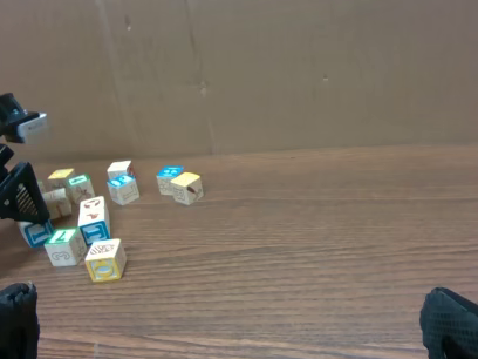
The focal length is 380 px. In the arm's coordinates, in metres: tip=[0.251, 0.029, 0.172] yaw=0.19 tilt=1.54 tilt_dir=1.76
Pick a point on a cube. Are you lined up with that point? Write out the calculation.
Cube: pixel (188, 183)
Where the gripper would land if lowered straight down: below the picture
Gap right in the picture ≈ -0.090 m
Gap up in the picture ≈ 0.370 m
Picture right, in the arm's axes = (cos(yaw), sin(yaw)) = (cos(0.19), sin(0.19)) = (0.982, 0.189)
Picture up, in the arm's axes = (-sin(yaw), cos(yaw)) = (-0.189, 0.982)
Move = gap right × picture right + gap up × picture up = -0.090 × (0.982, 0.189) + 0.370 × (-0.189, 0.982) = (-0.158, 0.346) m
Goal = tip + move = (0.251, 0.029) + (-0.158, 0.346) = (0.093, 0.375) m
Length of the move = √((-0.158)² + 0.346²) = 0.380 m
Lined up (within 0.02 m)? 0.380 ≥ 0.02, so no
